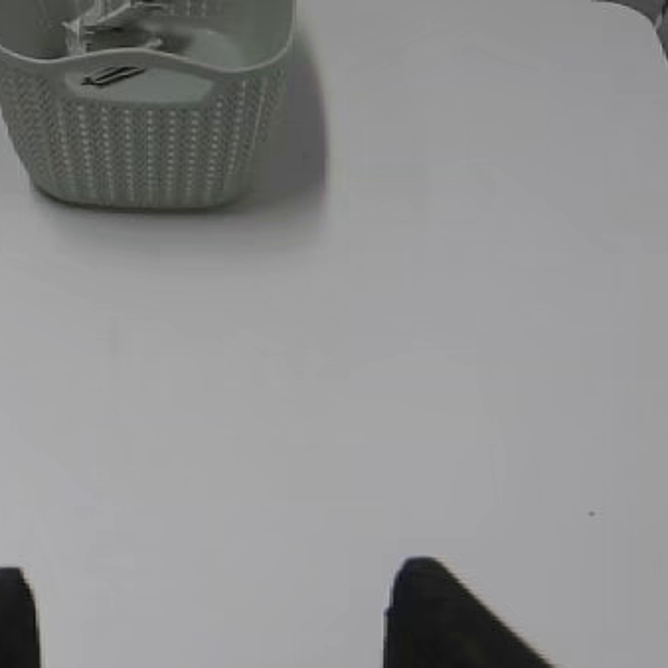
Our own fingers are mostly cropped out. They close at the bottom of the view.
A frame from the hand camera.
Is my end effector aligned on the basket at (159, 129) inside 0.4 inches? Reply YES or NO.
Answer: NO
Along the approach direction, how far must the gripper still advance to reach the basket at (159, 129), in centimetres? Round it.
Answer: Around 37 centimetres
